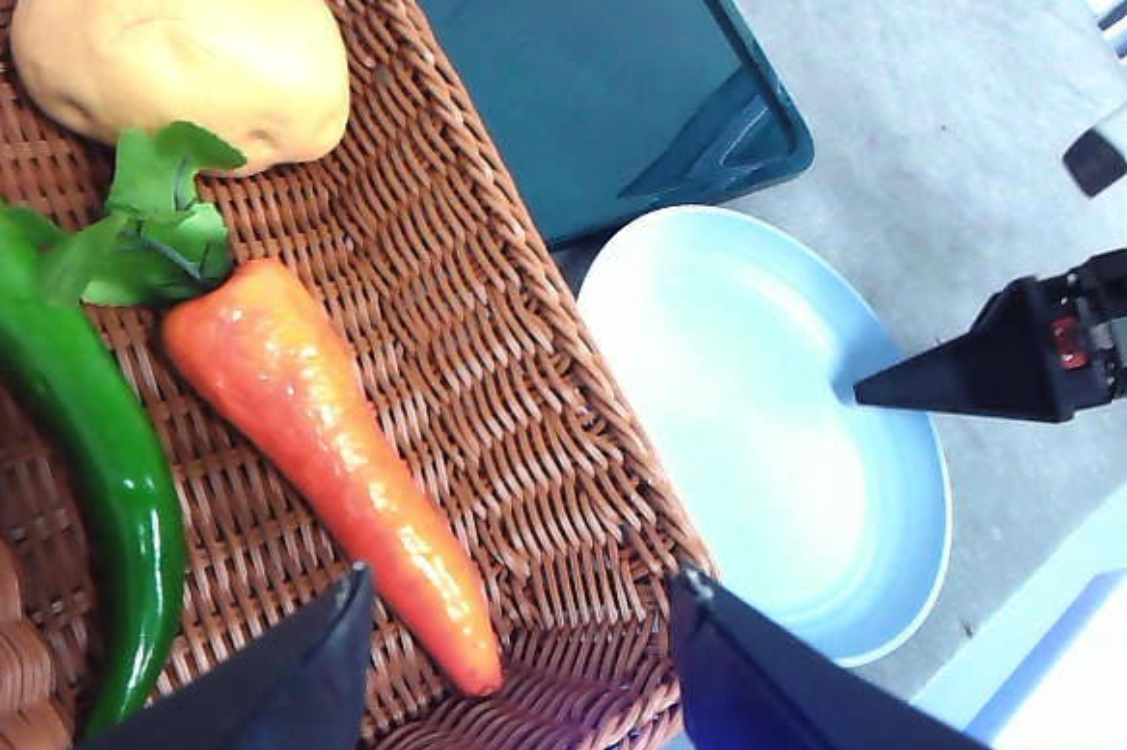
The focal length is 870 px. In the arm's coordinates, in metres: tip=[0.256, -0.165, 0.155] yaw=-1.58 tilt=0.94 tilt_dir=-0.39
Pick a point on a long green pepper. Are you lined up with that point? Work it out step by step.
Long green pepper: at (56, 388)
Where the gripper would land, going straight down: (292, 730)
Gap right in the image ~ -0.077 m
Gap up in the image ~ 0.069 m
Image right, in the arm's axes = (cos(yaw), sin(yaw)) = (cos(-1.58), sin(-1.58)) = (-0.009, -1.000)
Image up, in the arm's axes = (-sin(yaw), cos(yaw)) = (1.000, -0.009)
Move = gap right * image right + gap up * image up = -0.077 * (-0.009, -1.000) + 0.069 * (1.000, -0.009) = (0.070, 0.076) m
Goal = tip + move = (0.256, -0.165) + (0.070, 0.076) = (0.326, -0.089) m
Distance to move = sqrt(0.070**2 + 0.076**2) = 0.103 m
Lined up (within 0.02 m)? 0.103 >= 0.02, so no
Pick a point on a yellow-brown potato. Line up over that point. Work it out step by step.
Yellow-brown potato: at (184, 53)
Where the gripper would land, going straight down: (292, 730)
Gap right in the image ~ -0.066 m
Gap up in the image ~ 0.159 m
Image right, in the arm's axes = (cos(yaw), sin(yaw)) = (cos(-1.58), sin(-1.58)) = (-0.009, -1.000)
Image up, in the arm's axes = (-sin(yaw), cos(yaw)) = (1.000, -0.009)
Move = gap right * image right + gap up * image up = -0.066 * (-0.009, -1.000) + 0.159 * (1.000, -0.009) = (0.160, 0.065) m
Goal = tip + move = (0.256, -0.165) + (0.160, 0.065) = (0.416, -0.100) m
Distance to move = sqrt(0.160**2 + 0.065**2) = 0.173 m
Lined up before moving (within 0.02 m)? 0.173 >= 0.02, so no
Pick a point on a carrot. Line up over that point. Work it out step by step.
Carrot: at (327, 459)
Where the gripper would land, going straight down: (292, 730)
Gap right in the image ~ -0.009 m (measured parallel to the ground, though from here the point appears right of the landing spot)
Gap up in the image ~ 0.066 m
Image right, in the arm's axes = (cos(yaw), sin(yaw)) = (cos(-1.58), sin(-1.58)) = (-0.009, -1.000)
Image up, in the arm's axes = (-sin(yaw), cos(yaw)) = (1.000, -0.009)
Move = gap right * image right + gap up * image up = -0.009 * (-0.009, -1.000) + 0.066 * (1.000, -0.009) = (0.066, 0.008) m
Goal = tip + move = (0.256, -0.165) + (0.066, 0.008) = (0.322, -0.157) m
Distance to move = sqrt(0.066**2 + 0.008**2) = 0.066 m
Lined up before moving (within 0.02 m)? 0.066 >= 0.02, so no
